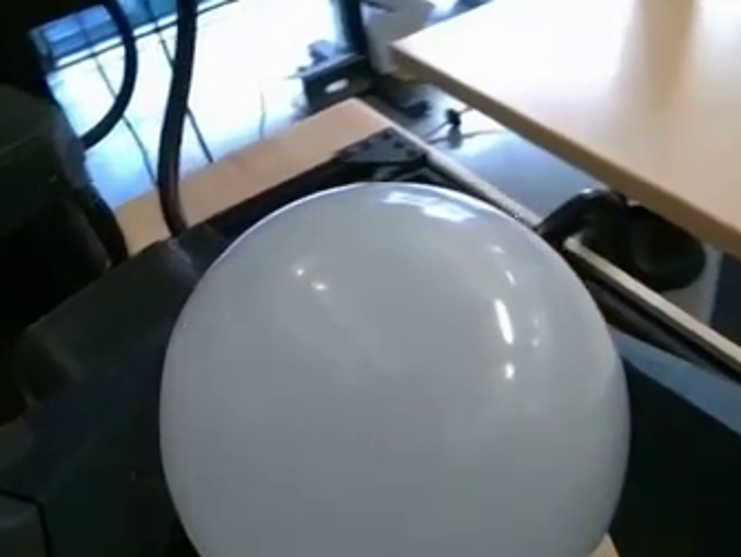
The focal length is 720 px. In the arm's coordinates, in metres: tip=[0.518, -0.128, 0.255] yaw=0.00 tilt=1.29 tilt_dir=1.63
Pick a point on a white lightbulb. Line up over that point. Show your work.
White lightbulb: pixel (393, 380)
Spot straight below the gripper: (384, 349)
Offset right in the image ≈ 0.003 m
Offset up in the image ≈ -0.026 m
Image right, in the arm's axes = (cos(yaw), sin(yaw)) = (cos(0.00), sin(0.00)) = (1.000, 0.000)
Image up, in the arm's axes = (-sin(yaw), cos(yaw)) = (0.000, 1.000)
Move = offset right × image right + offset up × image up = 0.003 × (1.000, 0.000) + (-0.026) × (0.000, 1.000) = (0.003, -0.026) m
Target = tip + move = (0.518, -0.128) + (0.003, -0.026) = (0.521, -0.154) m
Distance to move = √(0.003² + (-0.026)²) = 0.026 m
Lined up before moving (within 0.02 m)? 0.026 ≥ 0.02, so no
